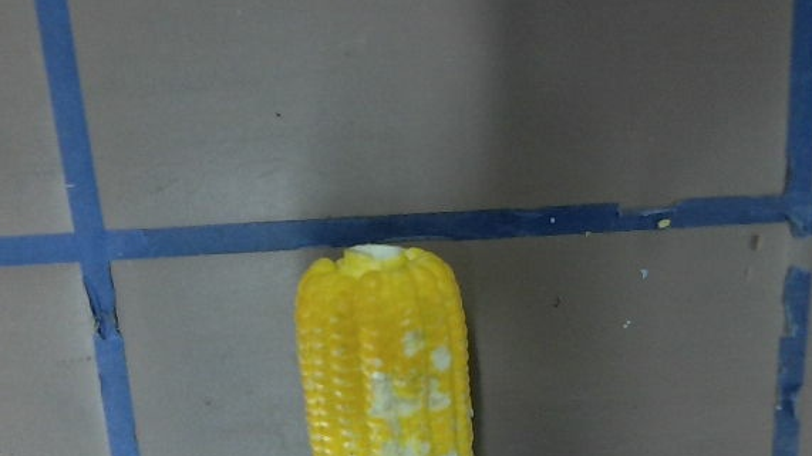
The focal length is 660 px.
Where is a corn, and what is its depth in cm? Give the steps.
Location: (378, 310)
Edges: (308, 428), (470, 420)
Apparent size = √((470 - 308)² + (428 - 420)²) = 162 px
Physical size ≈ 4.8 cm
Distance from the camera = focal length · physical size / apparent size = 660 · 4.8 / 162 = 19.6 cm
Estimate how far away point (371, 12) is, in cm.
20.3
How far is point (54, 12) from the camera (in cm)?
20.0
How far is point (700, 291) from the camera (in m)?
0.228
